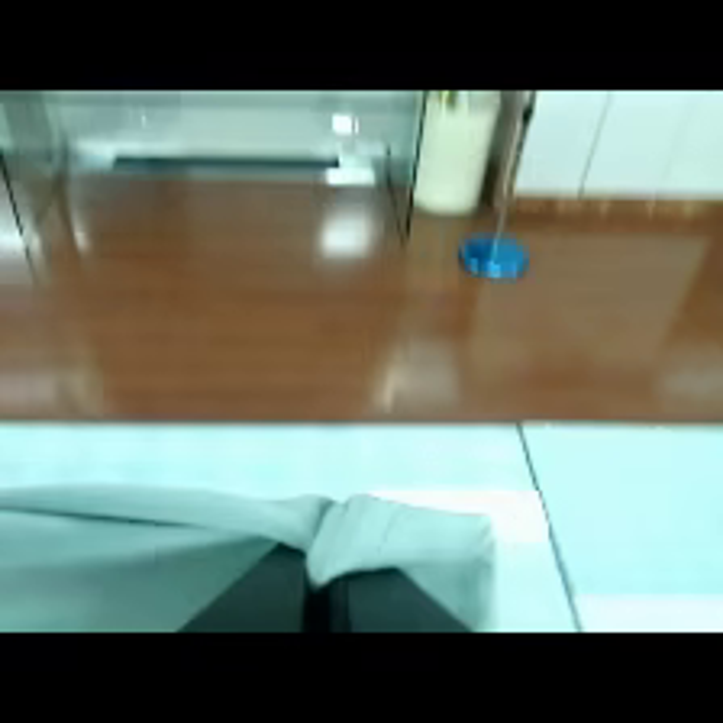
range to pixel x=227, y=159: 145 centimetres
